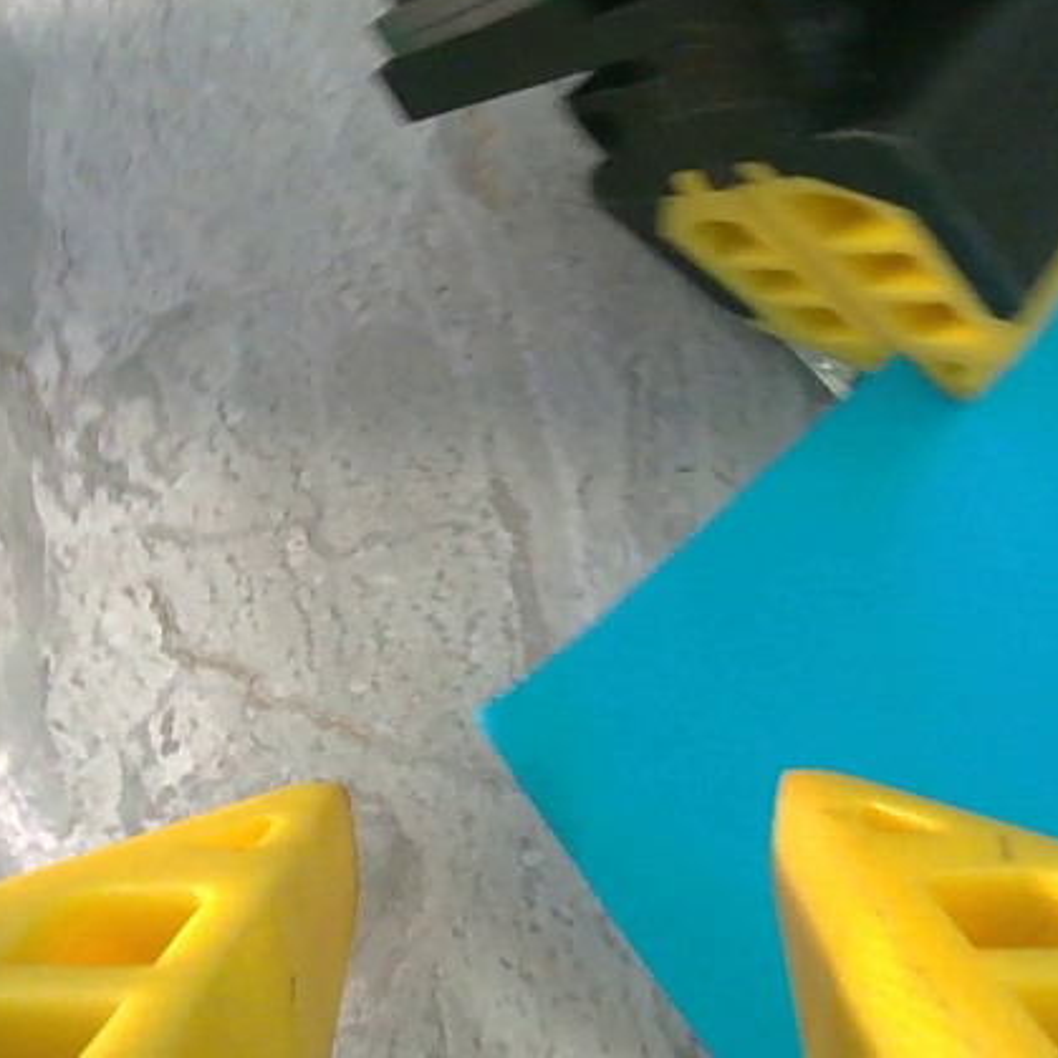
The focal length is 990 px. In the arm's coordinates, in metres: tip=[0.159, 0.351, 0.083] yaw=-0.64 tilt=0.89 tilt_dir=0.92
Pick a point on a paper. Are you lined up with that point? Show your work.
Paper: pixel (1054, 604)
Spot straight below the gripper: (564, 850)
Error right in the image ≈ 0.077 m
Error up in the image ≈ 0.035 m
Image right, in the arm's axes = (cos(yaw), sin(yaw)) = (cos(-0.64), sin(-0.64)) = (0.802, -0.597)
Image up, in the arm's axes = (-sin(yaw), cos(yaw)) = (0.597, 0.802)
Move = error right × image right + error up × image up = 0.077 × (0.802, -0.597) + 0.035 × (0.597, 0.802) = (0.083, -0.018) m
Target = tip + move = (0.159, 0.351) + (0.083, -0.018) = (0.242, 0.333) m
Distance to move = √(0.083² + (-0.018)²) = 0.085 m
Lined up (within 0.02 m)? 0.085 ≥ 0.02, so no
